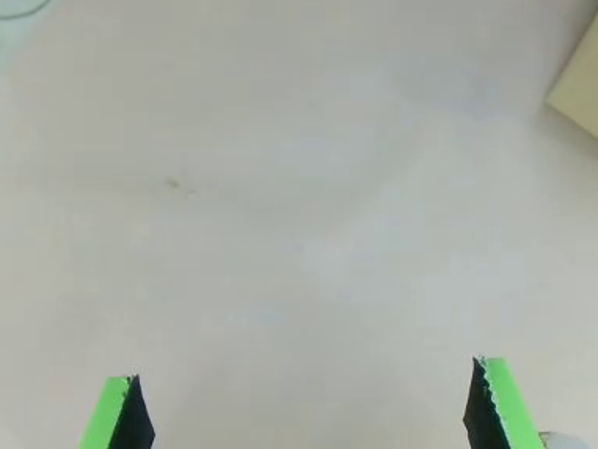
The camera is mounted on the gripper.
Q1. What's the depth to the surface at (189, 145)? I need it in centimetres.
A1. About 37.3 cm.

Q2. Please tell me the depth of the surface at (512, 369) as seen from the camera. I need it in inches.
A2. 13.3 in, roughly.

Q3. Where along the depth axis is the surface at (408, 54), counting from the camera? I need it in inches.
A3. The surface at (408, 54) sits about 14.9 in away.

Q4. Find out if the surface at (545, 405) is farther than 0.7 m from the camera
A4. no

